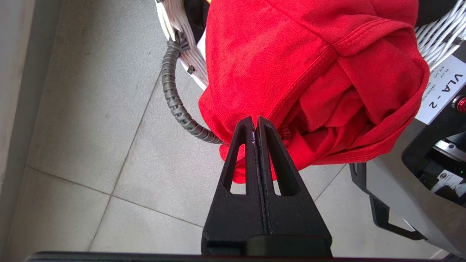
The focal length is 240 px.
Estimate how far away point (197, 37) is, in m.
0.284
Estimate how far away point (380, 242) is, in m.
0.918
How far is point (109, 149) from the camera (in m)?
0.647
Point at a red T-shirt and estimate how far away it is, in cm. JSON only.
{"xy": [291, 68], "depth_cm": 17.5}
